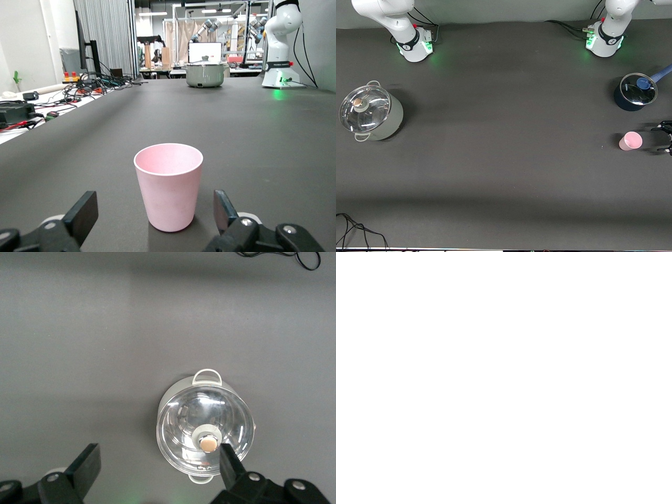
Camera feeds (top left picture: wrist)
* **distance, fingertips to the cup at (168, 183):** 3 cm
